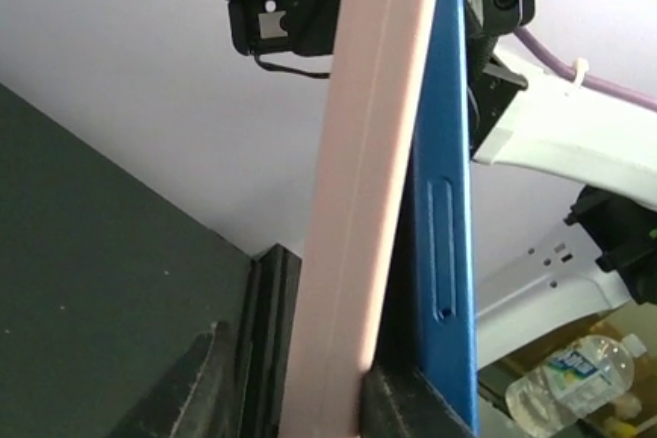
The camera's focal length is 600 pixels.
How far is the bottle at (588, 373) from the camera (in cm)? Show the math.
True size: about 22.5 cm
Edges: (514, 419), (641, 342)
Apparent size = sqrt((641 - 514)^2 + (419 - 342)^2) = 149 px
Distance = focal length * true size / apparent size = 600 * 22.5 / 149 = 90.6 cm
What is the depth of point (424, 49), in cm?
7.5
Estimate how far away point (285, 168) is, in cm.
77.0
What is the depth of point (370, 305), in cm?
7.8
